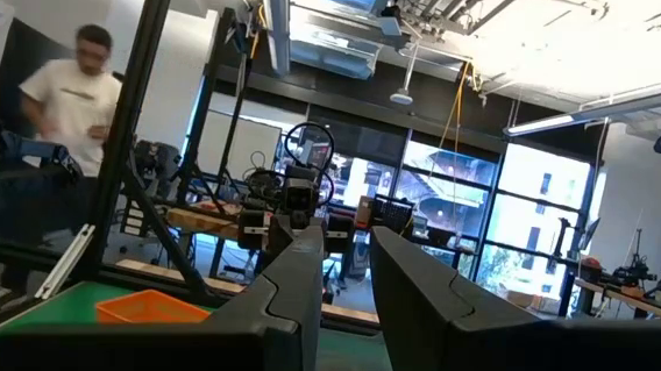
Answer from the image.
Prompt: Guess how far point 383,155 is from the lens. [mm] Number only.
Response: 4055

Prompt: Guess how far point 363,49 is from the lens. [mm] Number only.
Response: 3758

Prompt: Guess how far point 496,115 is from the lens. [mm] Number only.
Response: 4092

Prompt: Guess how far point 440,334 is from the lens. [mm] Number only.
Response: 64

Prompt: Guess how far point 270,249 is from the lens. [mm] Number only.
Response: 572

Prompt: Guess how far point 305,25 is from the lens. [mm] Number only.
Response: 3499

